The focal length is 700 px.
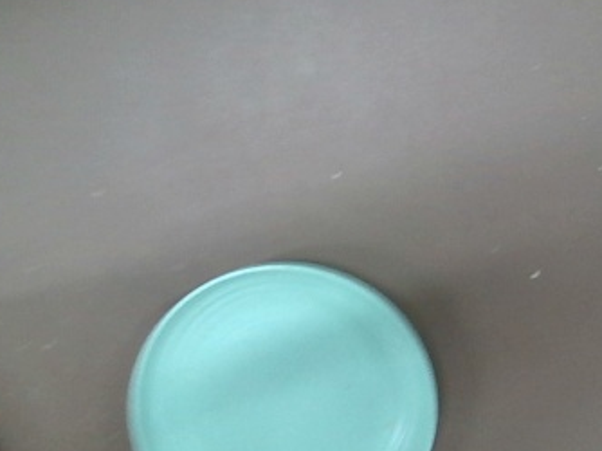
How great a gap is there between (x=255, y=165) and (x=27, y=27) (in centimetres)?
16.6

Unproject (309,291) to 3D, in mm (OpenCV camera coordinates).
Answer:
(6, 43, 454)

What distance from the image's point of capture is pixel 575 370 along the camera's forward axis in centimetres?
46.7

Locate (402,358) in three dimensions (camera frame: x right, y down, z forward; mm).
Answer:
(67, 87, 456)

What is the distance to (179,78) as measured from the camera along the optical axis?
455mm

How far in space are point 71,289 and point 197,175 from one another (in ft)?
0.38

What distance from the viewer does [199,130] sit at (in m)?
0.46

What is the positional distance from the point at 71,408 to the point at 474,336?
0.923ft

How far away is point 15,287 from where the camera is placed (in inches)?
18.83

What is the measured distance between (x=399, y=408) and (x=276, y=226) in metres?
0.15

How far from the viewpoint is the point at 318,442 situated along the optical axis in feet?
1.56

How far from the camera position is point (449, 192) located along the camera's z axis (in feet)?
1.50

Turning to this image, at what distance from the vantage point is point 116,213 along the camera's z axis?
0.47 meters

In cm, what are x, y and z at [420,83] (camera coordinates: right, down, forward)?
(7.8, -9.1, 44.8)

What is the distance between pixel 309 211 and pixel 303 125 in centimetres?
5.6

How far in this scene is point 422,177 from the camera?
456 mm

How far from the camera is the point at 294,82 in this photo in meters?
0.45

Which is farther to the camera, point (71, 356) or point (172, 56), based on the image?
point (71, 356)

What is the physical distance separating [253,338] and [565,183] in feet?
0.76
